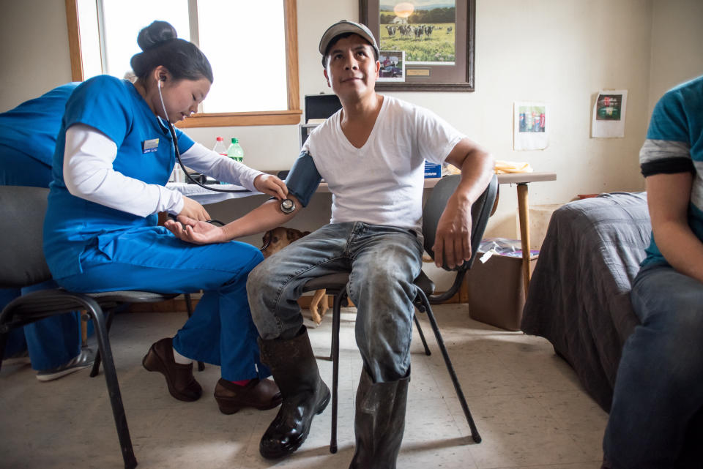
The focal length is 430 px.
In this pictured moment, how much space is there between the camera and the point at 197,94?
3.87 feet

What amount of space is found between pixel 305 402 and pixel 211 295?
43 cm

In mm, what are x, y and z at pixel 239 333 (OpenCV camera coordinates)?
(-318, 281, 1217)

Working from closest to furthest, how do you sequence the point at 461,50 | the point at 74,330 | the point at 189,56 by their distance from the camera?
the point at 189,56
the point at 74,330
the point at 461,50

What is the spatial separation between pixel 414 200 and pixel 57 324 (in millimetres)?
1367

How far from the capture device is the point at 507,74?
2.32 meters

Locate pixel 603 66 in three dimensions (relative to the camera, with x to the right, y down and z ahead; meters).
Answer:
(1.38, -0.92, 2.34)

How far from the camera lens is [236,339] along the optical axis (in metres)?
1.22

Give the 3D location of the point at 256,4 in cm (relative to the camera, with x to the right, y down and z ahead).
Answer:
(-52, -126, 235)

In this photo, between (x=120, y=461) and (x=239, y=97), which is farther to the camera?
(x=239, y=97)

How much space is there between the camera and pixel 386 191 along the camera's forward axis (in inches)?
49.5

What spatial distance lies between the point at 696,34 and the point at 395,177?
6.52 feet

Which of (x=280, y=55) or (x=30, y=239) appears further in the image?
(x=280, y=55)

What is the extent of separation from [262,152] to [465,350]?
1.44 metres

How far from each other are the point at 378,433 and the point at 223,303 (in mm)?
556

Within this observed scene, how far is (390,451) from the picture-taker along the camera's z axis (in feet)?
3.14

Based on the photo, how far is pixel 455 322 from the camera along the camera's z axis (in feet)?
6.75

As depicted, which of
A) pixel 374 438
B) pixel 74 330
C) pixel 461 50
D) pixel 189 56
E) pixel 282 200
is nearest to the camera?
pixel 374 438

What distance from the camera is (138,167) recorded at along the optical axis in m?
1.15

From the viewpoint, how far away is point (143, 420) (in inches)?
51.0

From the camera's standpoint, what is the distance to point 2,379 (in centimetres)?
160

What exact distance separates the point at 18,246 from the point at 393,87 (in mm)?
1783
